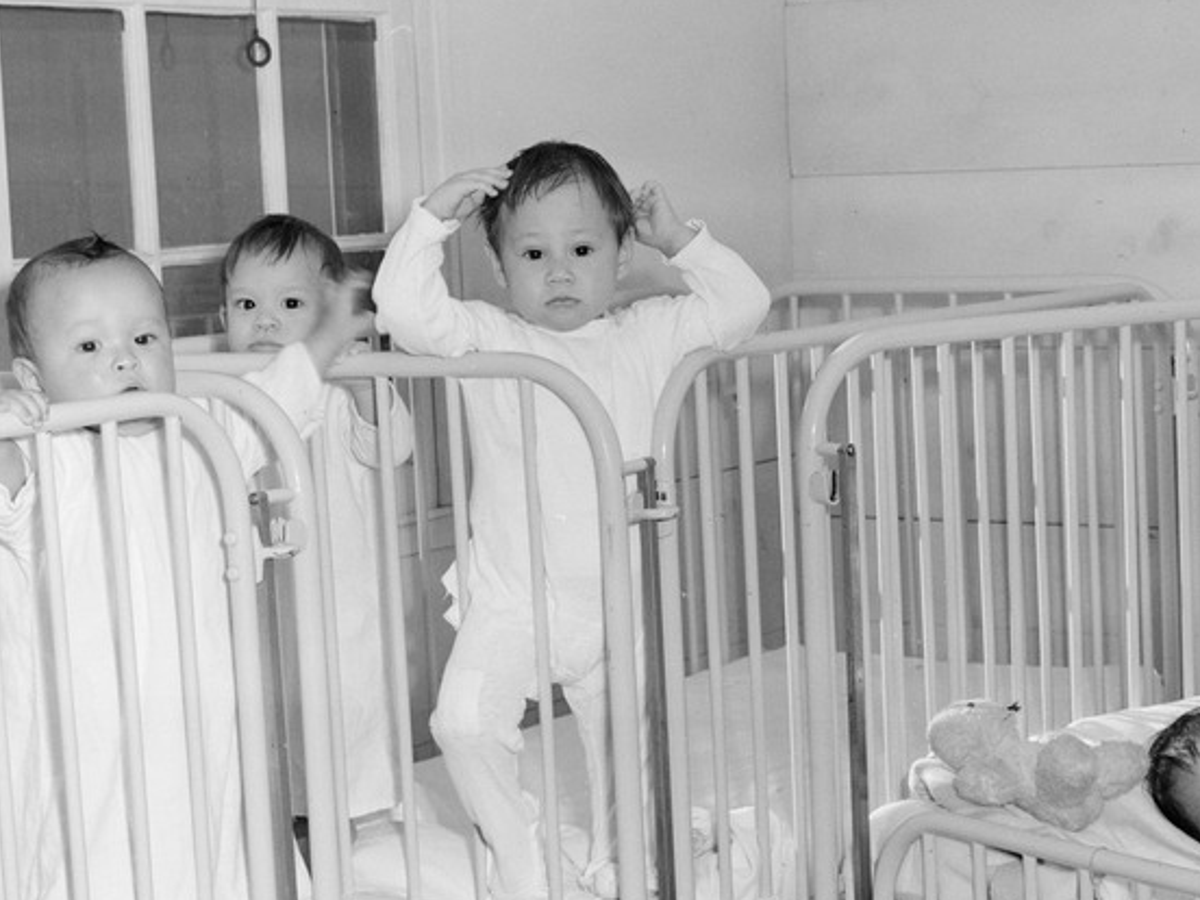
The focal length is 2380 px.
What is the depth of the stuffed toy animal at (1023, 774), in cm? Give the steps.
Edges: (928, 723), (1131, 790)
True size ≈ 20.9 cm
Apparent size = √((1131 − 928)² + (790 − 723)²) = 214 px
Depth = focal length × true size ÷ apparent size = 2380 × 20.9 ÷ 214 = 232.4 cm
